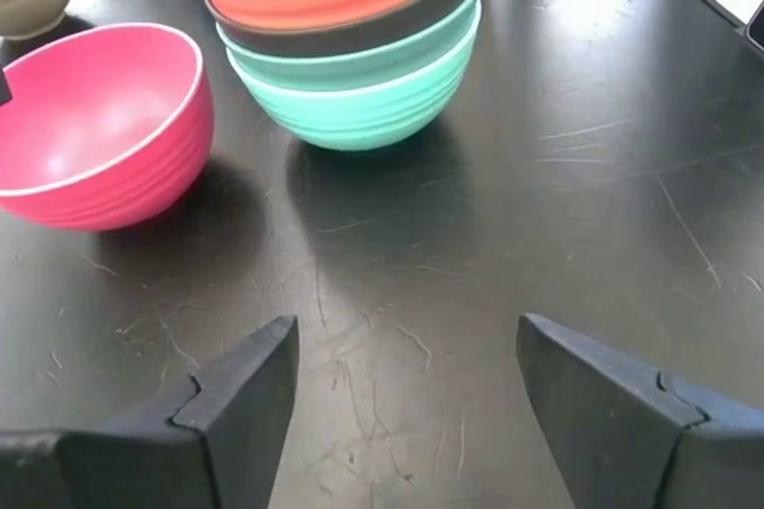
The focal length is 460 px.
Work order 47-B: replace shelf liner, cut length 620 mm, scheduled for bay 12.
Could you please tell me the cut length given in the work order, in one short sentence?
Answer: The cut length is 620 mm.
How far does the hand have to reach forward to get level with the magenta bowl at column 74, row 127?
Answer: 0.204m.
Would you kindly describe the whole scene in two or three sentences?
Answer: A dark, shiny surface with many light scratches fills most of the view. A pink bowl sits at the left, next to a stack of bowls with turquoise ones at the bottom and an orange one at the top, and part of a beige item shows in the upper left corner. Two dark gripper fingers reach in from the lower left and lower right, with nothing held between them.
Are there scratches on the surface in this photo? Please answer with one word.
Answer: Yes
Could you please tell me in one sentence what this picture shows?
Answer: It shows several colourful bowls on a dark, scratched surface, with the two dark fingers of a gripper in the foreground.
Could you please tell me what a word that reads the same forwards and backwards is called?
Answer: A palindrome
